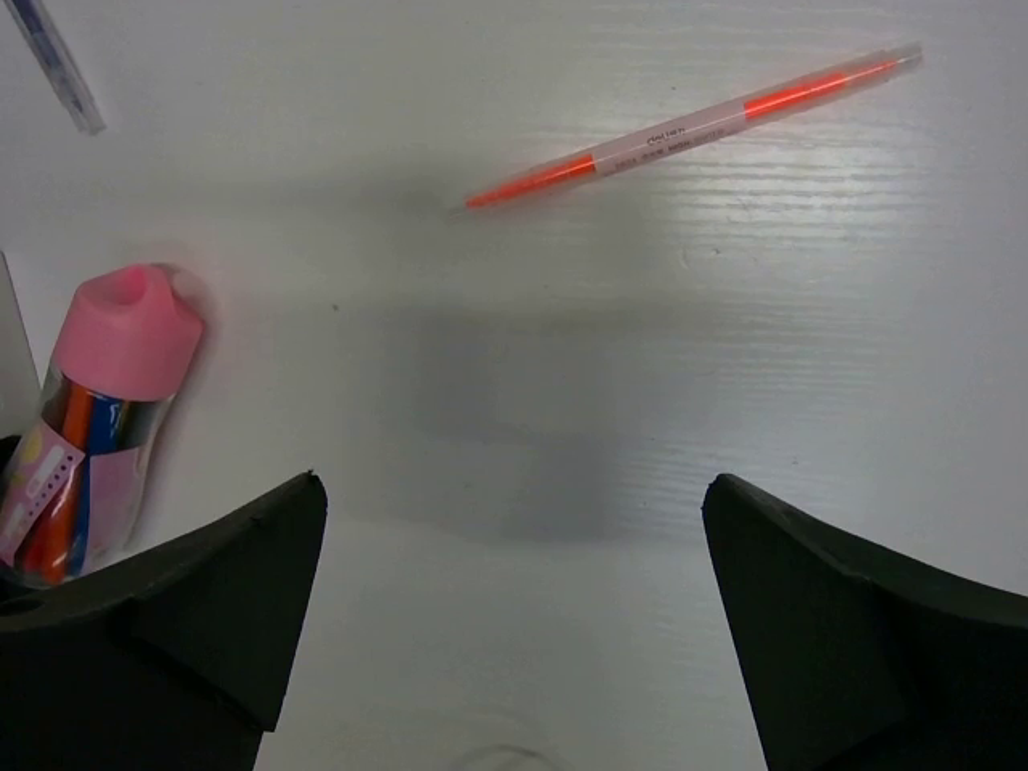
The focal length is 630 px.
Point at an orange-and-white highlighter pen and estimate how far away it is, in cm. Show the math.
Pixel: (712, 124)
Edges: (463, 207), (921, 54)
Span in pixels = sqrt((921 - 463)**2 + (207 - 54)**2) = 483 px
Actual span ~ 14.8 cm
Depth = focal length * actual span / span in pixels = 630 * 14.8 / 483 = 19.3 cm
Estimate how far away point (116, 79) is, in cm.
22.7
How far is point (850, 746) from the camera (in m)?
0.084
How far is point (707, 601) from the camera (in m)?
0.249
